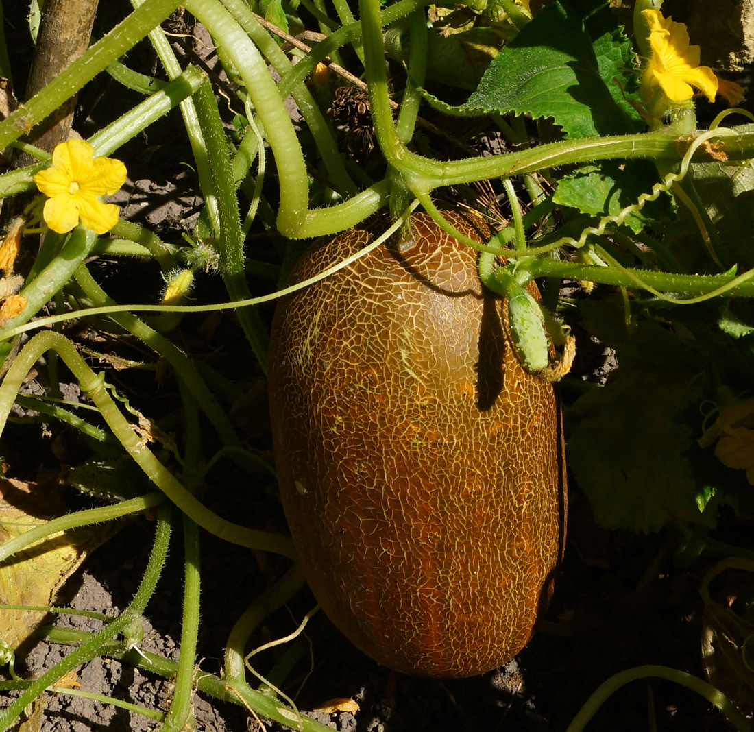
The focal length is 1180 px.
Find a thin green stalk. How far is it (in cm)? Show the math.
Location: (229, 223)
Edges: (204, 84), (265, 371)
Span in the image = √((265 − 204)² + (371 − 84)²) = 293 px
Real span ≈ 12.3 cm
Depth = focal length × real span ÷ span in the image = 1180 × 12.3 ÷ 293 = 49.5 cm
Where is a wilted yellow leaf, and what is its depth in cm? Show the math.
Location: (338, 706)
Edges: (314, 710), (358, 704)
Span in the image = √((358 − 314)² + (710 − 704)²) = 44 px
Real span ≈ 2.1 cm
Depth = focal length × real span ÷ span in the image = 1180 × 2.1 ÷ 44 = 56.3 cm
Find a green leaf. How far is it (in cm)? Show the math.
Location: (637, 425)
Edges: (619, 299), (639, 529)
Span in the image = √((639 − 619)² + (529 − 299)²) = 231 px
Real span ≈ 10.1 cm
Depth = focal length × real span ÷ span in the image = 1180 × 10.1 ÷ 231 = 51.6 cm
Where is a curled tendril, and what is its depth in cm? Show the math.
Location: (636, 205)
Edges: (507, 255), (733, 131)
Span in the image = √((733 − 507)² + (255 − 131)²) = 258 px
Real span ≈ 9.5 cm
Depth = focal length × real span ÷ span in the image = 1180 × 9.5 ÷ 258 = 43.4 cm
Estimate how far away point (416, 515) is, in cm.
46.5
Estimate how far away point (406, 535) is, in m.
0.468
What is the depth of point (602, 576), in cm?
58.0
